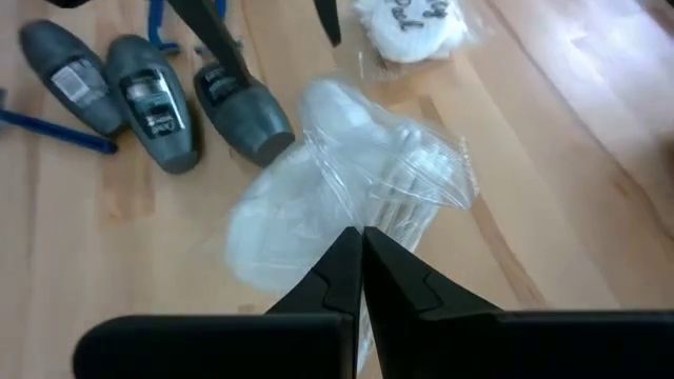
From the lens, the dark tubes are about 239 mm away.
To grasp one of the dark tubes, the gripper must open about 42 mm.
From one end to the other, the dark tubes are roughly 115 mm.
